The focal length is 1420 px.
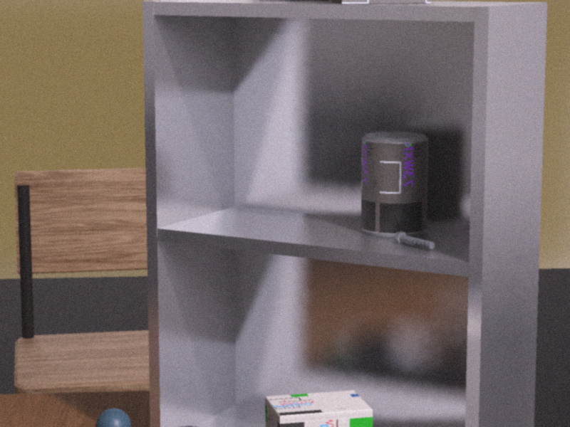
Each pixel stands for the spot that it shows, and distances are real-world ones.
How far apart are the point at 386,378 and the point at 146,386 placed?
1350 millimetres

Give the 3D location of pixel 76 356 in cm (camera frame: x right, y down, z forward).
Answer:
(-46.3, 31.9, 315.4)

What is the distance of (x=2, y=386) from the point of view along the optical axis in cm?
449.8

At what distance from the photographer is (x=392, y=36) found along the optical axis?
1.630 metres

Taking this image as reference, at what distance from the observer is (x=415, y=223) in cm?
157.6

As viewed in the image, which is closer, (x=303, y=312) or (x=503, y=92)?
(x=503, y=92)

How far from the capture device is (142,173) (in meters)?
3.300

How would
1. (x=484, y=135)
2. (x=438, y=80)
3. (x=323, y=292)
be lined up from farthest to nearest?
(x=323, y=292), (x=438, y=80), (x=484, y=135)

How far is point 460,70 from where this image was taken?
1595 mm

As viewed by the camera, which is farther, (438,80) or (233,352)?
(233,352)

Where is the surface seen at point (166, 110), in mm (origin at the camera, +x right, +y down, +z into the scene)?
(-136, -118, 1623)

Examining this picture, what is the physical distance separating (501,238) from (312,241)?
20.9 centimetres

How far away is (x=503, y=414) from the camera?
152.6cm

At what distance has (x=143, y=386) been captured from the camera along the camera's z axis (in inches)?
117.17

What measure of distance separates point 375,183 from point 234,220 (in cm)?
19.8

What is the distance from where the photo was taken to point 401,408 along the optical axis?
1.699 metres

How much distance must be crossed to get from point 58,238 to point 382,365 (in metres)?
1.718
